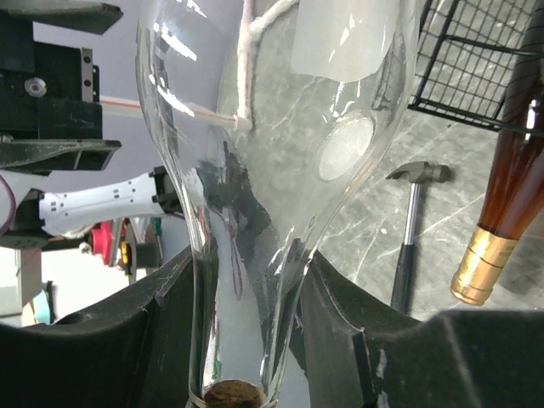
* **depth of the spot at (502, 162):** 11 inches.
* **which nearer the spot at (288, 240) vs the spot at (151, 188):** The spot at (288, 240).
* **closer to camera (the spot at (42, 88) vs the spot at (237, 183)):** The spot at (237, 183).
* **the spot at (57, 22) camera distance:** 11 inches.
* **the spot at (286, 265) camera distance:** 4 inches.
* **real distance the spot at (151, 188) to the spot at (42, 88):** 13 inches.
